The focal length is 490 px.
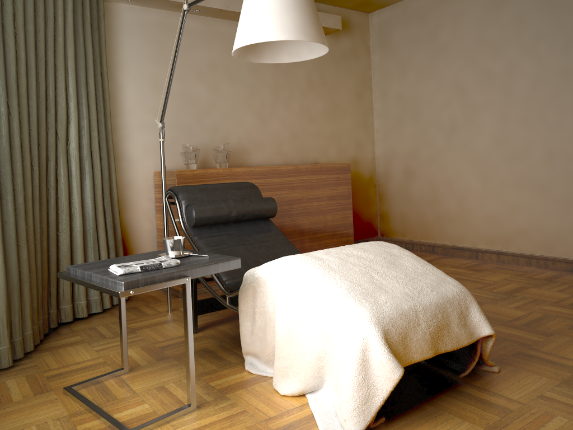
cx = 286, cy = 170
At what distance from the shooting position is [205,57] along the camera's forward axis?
13.5ft

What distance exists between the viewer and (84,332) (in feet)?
9.15

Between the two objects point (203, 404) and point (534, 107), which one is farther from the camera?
point (534, 107)

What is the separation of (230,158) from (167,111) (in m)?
0.67

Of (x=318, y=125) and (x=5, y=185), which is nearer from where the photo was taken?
(x=5, y=185)

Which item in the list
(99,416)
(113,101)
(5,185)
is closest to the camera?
(99,416)

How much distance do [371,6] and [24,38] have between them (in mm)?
3451

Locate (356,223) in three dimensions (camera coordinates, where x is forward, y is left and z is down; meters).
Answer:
(5.08, -0.72, 0.54)

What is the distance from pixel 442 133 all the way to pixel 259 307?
3.05 meters

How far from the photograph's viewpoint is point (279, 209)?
3.98 meters

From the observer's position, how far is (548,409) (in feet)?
5.63

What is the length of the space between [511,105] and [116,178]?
10.4 ft

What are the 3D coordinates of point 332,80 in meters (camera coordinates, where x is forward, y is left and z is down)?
(4.93, -0.46, -0.90)

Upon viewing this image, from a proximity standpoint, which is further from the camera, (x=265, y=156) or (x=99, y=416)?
(x=265, y=156)

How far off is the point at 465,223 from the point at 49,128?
344 centimetres

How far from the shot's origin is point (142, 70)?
149 inches

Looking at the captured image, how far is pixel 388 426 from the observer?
65.0 inches

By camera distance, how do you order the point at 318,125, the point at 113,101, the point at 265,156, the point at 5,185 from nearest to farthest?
the point at 5,185, the point at 113,101, the point at 265,156, the point at 318,125

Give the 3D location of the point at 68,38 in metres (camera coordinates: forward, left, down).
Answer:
(3.01, 1.33, -0.80)

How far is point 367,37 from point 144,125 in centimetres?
266

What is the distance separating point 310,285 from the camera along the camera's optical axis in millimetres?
1851

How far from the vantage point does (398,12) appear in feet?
16.2

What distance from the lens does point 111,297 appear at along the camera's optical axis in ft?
10.8
